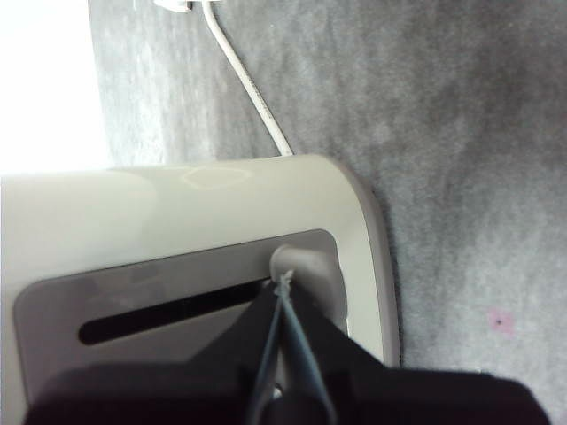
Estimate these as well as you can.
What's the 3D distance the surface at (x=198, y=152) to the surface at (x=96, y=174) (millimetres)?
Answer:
277mm
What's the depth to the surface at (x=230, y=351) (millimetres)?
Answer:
84mm
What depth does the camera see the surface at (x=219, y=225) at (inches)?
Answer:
5.7in
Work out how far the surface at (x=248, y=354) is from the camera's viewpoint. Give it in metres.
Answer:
0.083m
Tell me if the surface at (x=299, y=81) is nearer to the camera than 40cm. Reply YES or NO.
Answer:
YES
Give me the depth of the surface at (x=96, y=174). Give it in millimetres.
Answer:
145mm
